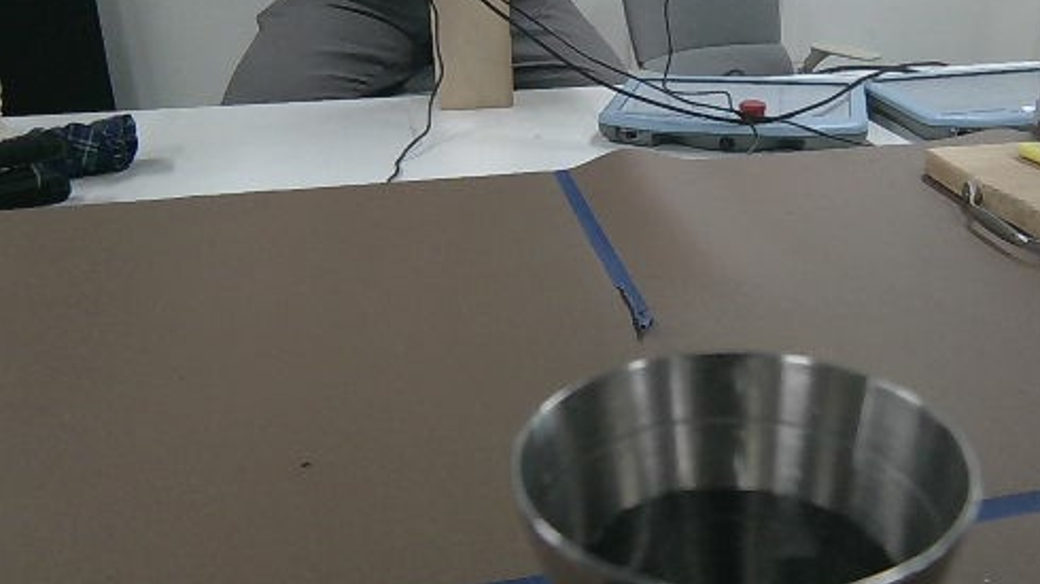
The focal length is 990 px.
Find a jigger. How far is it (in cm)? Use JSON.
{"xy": [743, 536], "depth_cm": 18.5}
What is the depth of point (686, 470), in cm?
19.3
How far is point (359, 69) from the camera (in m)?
1.42
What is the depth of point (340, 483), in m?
0.34
